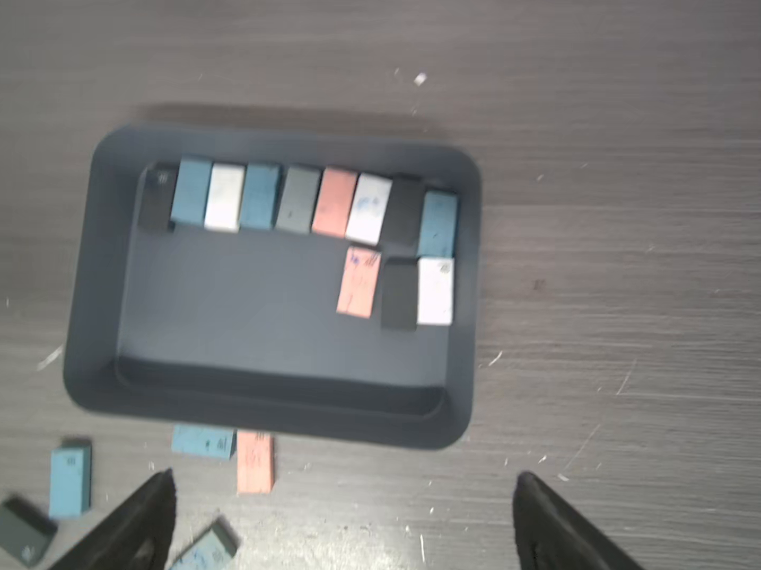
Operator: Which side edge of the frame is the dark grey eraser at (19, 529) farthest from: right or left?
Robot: right
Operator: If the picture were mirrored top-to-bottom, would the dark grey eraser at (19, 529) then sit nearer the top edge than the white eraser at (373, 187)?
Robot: yes
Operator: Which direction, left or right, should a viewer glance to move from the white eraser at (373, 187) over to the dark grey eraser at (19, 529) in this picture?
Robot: left
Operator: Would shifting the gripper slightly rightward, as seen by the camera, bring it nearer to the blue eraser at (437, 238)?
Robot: yes
